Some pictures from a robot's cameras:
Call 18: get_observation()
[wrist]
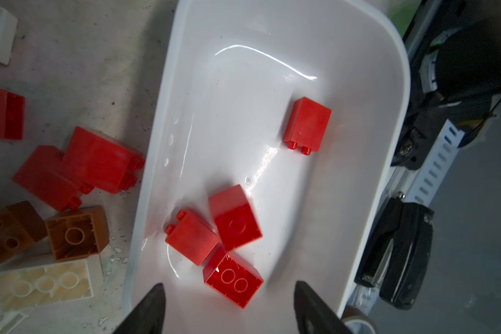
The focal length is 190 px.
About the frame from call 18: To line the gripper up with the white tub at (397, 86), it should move 11.7 centimeters right and 8.3 centimeters up.
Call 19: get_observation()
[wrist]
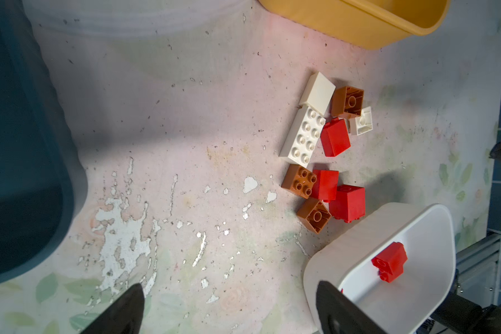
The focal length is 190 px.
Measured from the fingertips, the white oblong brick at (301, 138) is 18.5 centimeters away.
